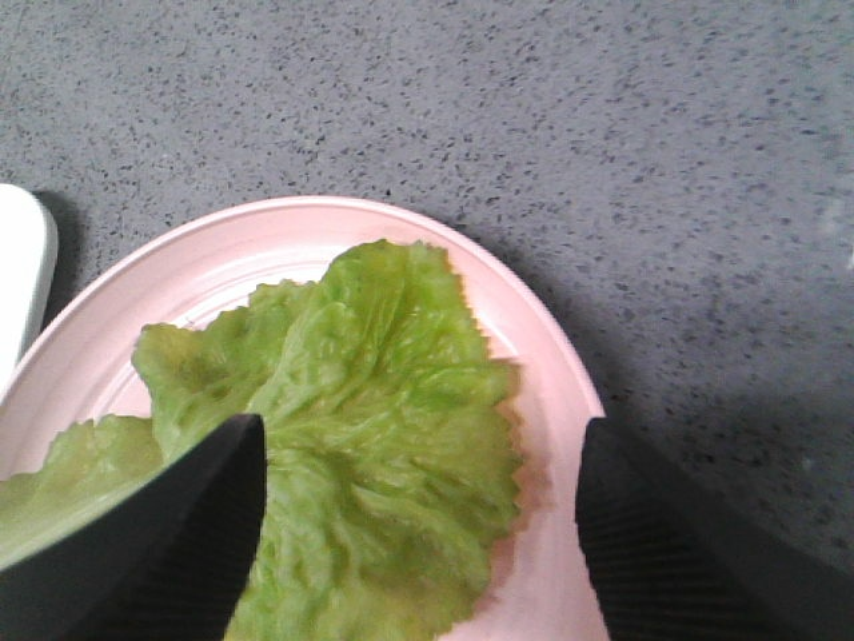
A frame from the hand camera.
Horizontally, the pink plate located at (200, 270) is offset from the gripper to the left.
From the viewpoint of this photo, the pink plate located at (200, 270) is 22cm away.
